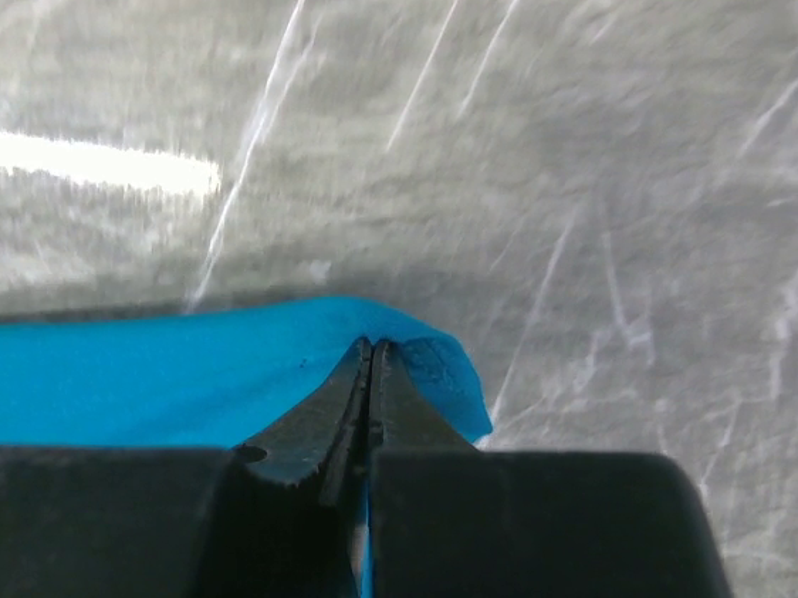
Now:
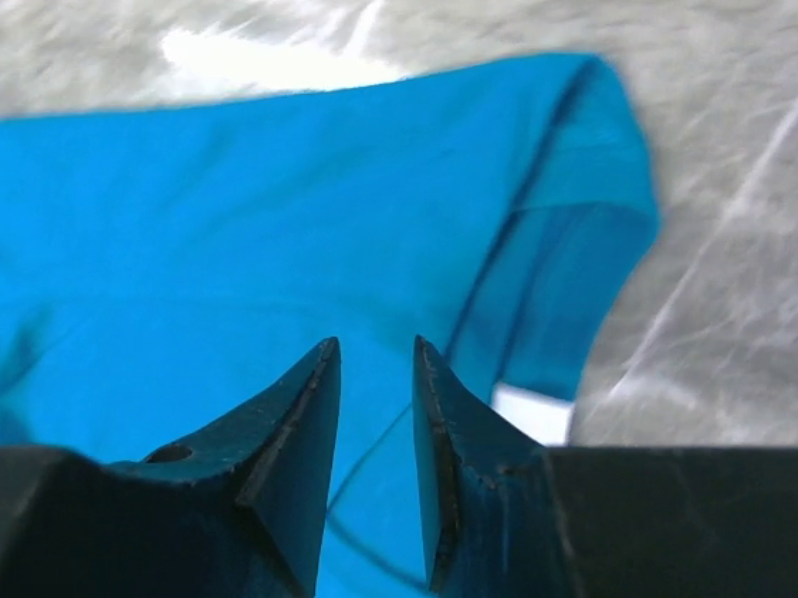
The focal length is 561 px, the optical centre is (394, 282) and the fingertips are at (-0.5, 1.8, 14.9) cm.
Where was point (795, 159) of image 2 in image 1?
[565, 280]
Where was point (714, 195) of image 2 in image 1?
[518, 311]
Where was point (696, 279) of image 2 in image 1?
[516, 372]
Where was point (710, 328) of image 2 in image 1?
[532, 406]
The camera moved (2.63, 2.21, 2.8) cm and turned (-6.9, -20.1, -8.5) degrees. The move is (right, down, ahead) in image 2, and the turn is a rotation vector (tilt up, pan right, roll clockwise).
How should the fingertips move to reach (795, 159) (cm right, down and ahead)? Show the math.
Same point in image 1: (565, 280)
Lens distortion: small
Without the rotation = (565, 280) rotated by (6.9, 20.1, 8.5) degrees = (822, 252)
Shift in y = 252 - 159 = 93 px
Pixels from centre = 252 - 282 = -30 px
Depth = (focal length * move down - pixels from centre * move ahead) / shift = (561 * 2.21 - (-30) * 2.8) / 93 = (1239.81 - (-84)) / 93 = 1323.81 / 93 = 14.2 cm
Right of the camera ≈ 10.3 cm
Down from the camera ≈ -3.2 cm
Offset = (right, down, depth) - fingertips = (10.3, -3.2, 14.2) - (-0.5, 1.8, 14.9) = (10.8, -5.0, -0.7) cm
Between the fingers? no
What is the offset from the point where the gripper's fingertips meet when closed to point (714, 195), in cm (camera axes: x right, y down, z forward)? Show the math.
Same point in image 1: (518, 311)
Lens distortion: small
Without the rotation = (518, 311) rotated by (6.9, 20.1, 8.5) degrees = (750, 279)
Shift in y = 279 - 195 = 84 px
Pixels from centre = 279 - 282 = -3 px
Depth = (focal length * move down - pixels from centre * move ahead) / shift = (561 * 2.21 - (-3) * 2.8) / 84 = (1239.81 - (-8.4)) / 84 = 1248.21 / 84 = 14.9 cm
Right of the camera = (x - centre x) * depth / focal length = (714 - 394) * 14.9 / 561 = 8.5 cm
Down from the camera = (y - centre y) * depth / focal length = (195 - 282) * 14.9 / 561 = -2.3 cm
Offset = (right, down, depth) - fingertips = (8.5, -2.3, 14.9) - (-0.5, 1.8, 14.9) = (9.0, -4.1, 0.0) cm
Between the fingers? no
